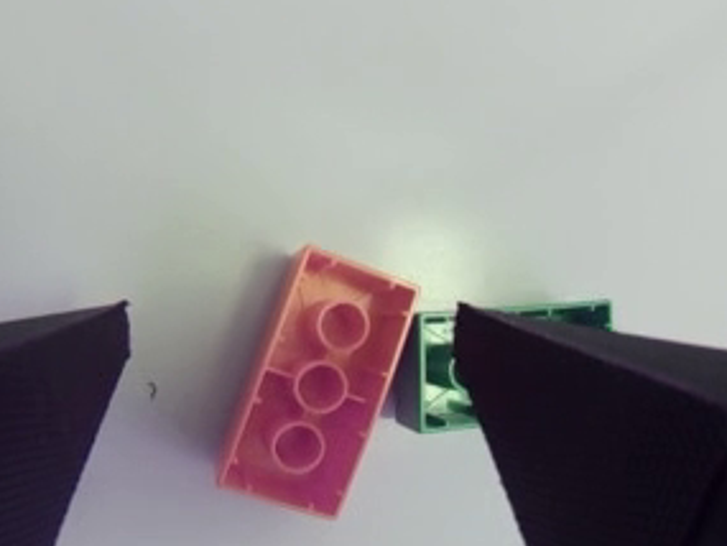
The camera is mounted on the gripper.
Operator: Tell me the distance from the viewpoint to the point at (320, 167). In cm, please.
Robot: about 16.5 cm
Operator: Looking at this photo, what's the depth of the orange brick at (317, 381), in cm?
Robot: about 14.0 cm
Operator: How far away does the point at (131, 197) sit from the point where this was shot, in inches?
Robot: about 5.9 in
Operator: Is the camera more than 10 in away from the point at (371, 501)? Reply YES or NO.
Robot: NO
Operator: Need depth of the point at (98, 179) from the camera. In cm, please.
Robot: about 14.7 cm
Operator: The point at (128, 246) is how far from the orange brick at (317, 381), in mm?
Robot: about 62 mm
